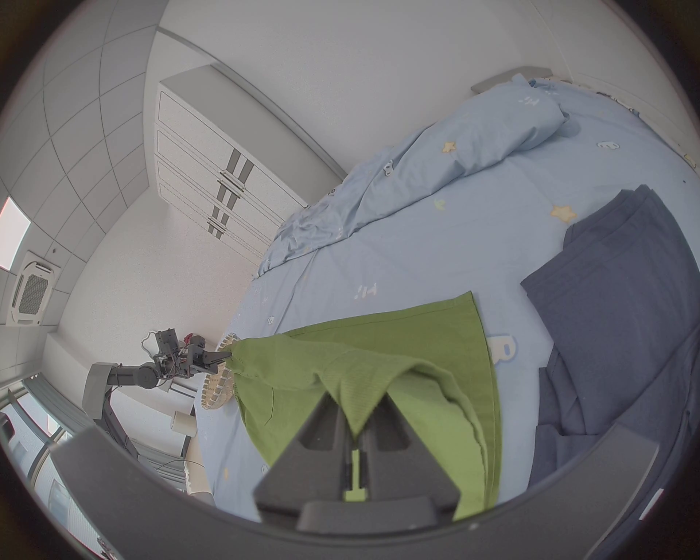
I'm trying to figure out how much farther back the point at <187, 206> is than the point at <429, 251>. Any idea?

by 1359 millimetres

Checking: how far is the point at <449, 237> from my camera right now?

Roughly 281 millimetres.

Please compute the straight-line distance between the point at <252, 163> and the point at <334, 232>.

Straight line: 979 millimetres.

